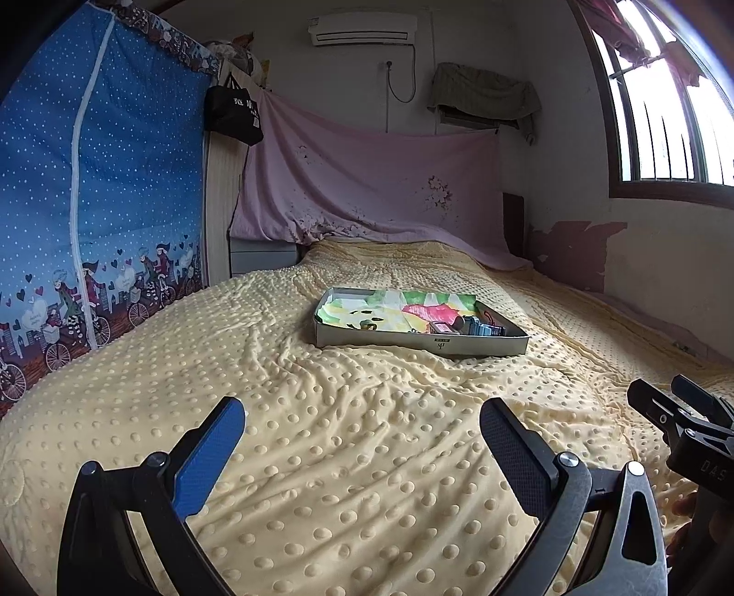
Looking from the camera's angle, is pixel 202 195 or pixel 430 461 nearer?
pixel 430 461

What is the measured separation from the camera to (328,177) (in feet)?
5.290

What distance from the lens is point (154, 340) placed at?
14.08 inches

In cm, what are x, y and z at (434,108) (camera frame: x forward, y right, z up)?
(151.0, 50.2, 146.2)

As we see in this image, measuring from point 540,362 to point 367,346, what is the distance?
0.916 feet

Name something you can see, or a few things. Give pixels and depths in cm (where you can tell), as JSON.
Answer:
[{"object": "yellow dotted blanket", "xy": [348, 440], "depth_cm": 23.6}, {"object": "wall air conditioner", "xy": [362, 30]}, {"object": "barred window", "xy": [664, 119]}, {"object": "fabric wardrobe", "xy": [92, 193]}]

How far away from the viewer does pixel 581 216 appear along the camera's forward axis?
108.6 centimetres

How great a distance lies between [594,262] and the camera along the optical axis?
3.336 feet

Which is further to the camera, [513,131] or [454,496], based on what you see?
[513,131]

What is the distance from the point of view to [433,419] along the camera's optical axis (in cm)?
25.9

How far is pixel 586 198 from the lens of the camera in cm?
101.5

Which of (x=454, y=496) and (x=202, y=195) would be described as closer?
(x=454, y=496)

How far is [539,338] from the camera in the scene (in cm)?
48.5

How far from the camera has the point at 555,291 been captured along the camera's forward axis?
3.717 feet

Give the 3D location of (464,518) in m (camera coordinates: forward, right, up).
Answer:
(0.145, 0.068, -0.132)

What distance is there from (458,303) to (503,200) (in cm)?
149.6

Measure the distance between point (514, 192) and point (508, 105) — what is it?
2.180ft

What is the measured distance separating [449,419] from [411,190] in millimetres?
1719
